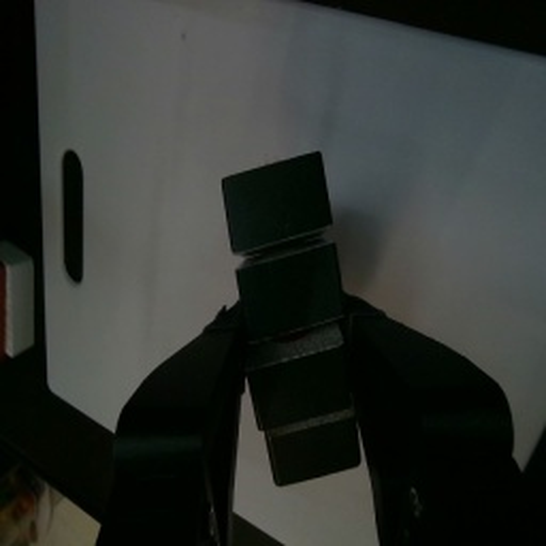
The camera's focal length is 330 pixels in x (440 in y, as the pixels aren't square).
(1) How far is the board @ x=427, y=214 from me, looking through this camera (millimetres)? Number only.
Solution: 179
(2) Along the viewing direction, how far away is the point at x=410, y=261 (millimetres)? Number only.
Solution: 186
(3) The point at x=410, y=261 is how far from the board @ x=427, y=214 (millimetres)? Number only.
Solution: 21
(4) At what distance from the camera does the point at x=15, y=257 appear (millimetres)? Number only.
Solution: 293
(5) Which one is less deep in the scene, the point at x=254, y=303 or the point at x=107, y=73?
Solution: point at x=254, y=303
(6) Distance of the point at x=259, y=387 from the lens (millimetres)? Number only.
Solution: 112
